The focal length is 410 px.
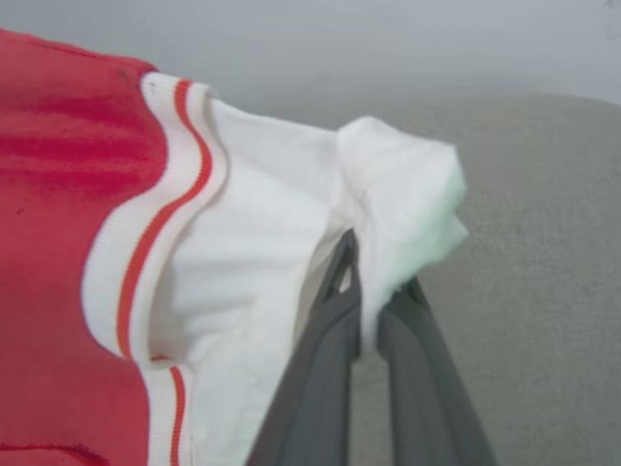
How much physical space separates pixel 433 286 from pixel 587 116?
9.63 inches

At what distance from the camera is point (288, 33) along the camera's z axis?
0.47m

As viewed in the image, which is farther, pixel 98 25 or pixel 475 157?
pixel 98 25

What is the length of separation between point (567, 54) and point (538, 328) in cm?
39.1

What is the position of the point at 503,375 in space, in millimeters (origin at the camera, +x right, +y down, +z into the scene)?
(119, 88, 237)

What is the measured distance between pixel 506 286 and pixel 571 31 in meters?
0.36

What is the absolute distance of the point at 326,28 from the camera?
1.514ft

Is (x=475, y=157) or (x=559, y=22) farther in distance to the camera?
(x=559, y=22)

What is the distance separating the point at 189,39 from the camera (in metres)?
0.49

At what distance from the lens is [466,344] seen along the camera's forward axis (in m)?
0.25

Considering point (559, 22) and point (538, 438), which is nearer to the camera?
point (538, 438)

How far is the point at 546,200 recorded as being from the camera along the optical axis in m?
0.29

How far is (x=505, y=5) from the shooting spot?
0.41m

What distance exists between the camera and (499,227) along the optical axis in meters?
0.28

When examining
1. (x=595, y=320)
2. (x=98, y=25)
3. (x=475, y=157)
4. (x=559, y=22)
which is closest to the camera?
(x=595, y=320)

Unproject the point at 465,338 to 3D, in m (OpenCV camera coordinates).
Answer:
(0.099, 0.068, 0.249)

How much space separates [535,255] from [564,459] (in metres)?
0.13

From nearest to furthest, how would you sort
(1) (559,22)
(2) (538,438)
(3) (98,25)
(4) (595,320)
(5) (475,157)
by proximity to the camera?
(2) (538,438), (4) (595,320), (5) (475,157), (1) (559,22), (3) (98,25)

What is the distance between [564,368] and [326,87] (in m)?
0.43

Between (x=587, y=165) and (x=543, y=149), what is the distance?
39 millimetres

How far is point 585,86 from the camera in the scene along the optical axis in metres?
0.48

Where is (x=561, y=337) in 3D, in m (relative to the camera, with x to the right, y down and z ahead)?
(0.162, 0.069, 0.243)

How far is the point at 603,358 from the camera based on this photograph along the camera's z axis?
23.4 centimetres
